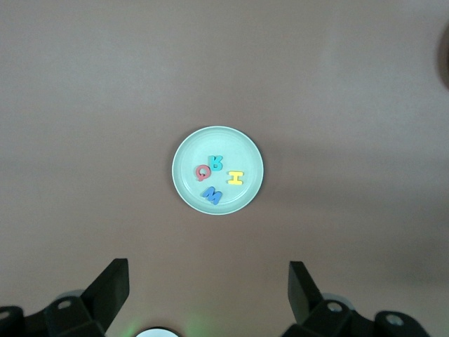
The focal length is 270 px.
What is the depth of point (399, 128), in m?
0.624
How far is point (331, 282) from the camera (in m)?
0.705
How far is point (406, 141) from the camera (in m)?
0.632
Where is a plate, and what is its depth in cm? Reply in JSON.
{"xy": [217, 168], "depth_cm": 61.3}
